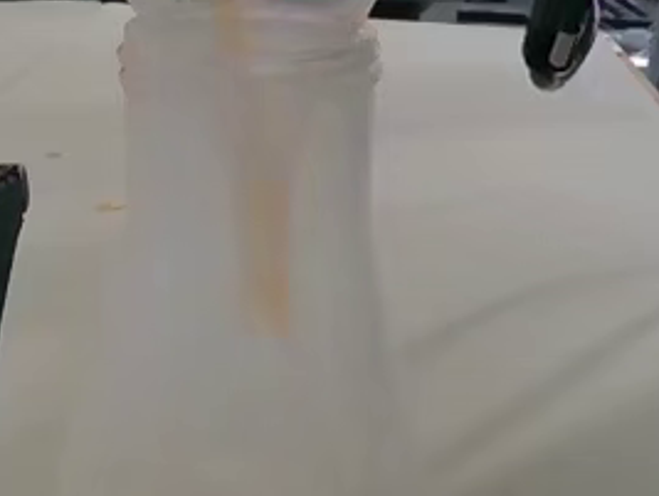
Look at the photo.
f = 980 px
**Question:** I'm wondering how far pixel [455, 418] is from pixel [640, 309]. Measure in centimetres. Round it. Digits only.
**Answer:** 10

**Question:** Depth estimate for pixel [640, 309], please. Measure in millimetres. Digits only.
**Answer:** 346

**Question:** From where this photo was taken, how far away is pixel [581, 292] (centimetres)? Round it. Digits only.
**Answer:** 36

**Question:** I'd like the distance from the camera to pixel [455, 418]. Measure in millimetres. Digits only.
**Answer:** 282

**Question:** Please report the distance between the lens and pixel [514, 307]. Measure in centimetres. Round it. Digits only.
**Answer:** 35

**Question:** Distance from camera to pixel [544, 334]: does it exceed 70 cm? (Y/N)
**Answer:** N.

